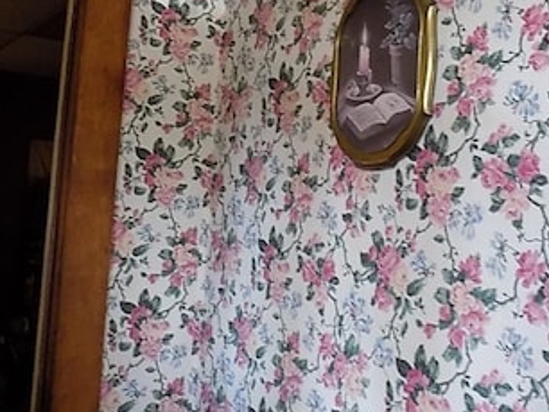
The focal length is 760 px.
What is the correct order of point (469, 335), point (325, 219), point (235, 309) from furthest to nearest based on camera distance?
1. point (235, 309)
2. point (325, 219)
3. point (469, 335)

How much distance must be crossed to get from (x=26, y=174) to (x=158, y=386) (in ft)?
13.7

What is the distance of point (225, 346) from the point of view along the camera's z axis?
5.93 feet

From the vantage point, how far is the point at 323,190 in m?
1.52

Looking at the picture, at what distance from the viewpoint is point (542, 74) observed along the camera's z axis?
1068 millimetres

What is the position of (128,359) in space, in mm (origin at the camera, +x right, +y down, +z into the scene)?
(-329, 343, 1779)

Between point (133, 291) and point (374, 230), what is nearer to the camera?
point (374, 230)

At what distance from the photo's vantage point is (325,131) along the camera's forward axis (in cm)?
153

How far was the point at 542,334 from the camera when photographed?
3.48 feet

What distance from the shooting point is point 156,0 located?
5.93ft

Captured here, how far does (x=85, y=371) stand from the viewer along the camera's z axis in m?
1.71

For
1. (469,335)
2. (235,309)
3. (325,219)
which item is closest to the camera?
(469,335)

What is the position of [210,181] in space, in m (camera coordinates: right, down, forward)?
(-0.16, -0.06, 1.89)

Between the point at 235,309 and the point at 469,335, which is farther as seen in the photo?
the point at 235,309

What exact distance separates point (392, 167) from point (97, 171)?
71 centimetres

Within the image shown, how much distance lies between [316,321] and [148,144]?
0.60 meters

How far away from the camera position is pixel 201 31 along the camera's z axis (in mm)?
1873

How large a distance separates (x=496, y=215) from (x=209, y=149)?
0.91 meters

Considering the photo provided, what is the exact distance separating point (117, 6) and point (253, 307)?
76 cm

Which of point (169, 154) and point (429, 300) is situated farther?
point (169, 154)

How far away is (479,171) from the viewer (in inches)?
46.0

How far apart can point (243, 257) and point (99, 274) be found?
320mm

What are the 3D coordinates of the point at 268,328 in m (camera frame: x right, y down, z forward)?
(-0.01, 0.26, 1.66)
